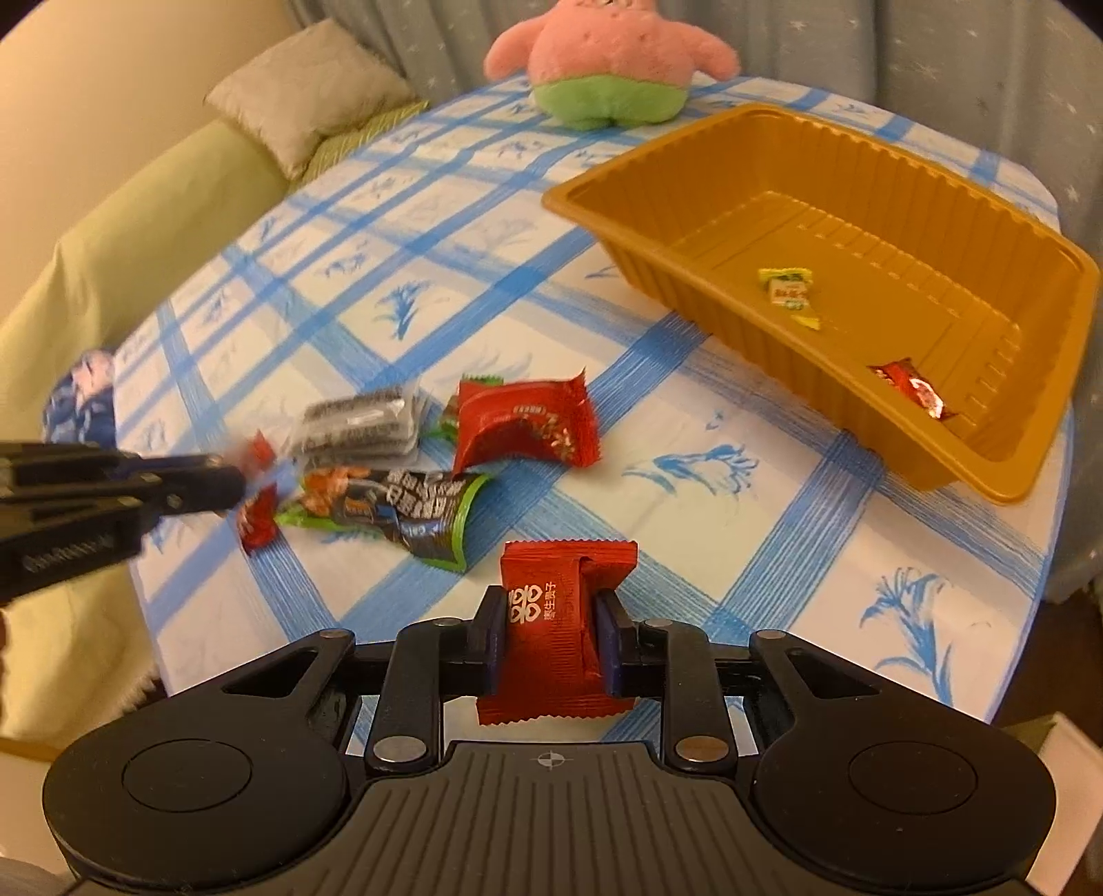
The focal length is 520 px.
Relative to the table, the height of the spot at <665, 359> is 0 mm.
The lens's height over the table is 194 mm.
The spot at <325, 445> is 20 mm above the table.
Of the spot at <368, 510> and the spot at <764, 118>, the spot at <368, 510> is lower.
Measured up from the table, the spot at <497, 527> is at 0 mm.
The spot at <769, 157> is 34 mm above the table.
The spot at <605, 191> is 52 mm above the table.
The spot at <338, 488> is 26 mm above the table.
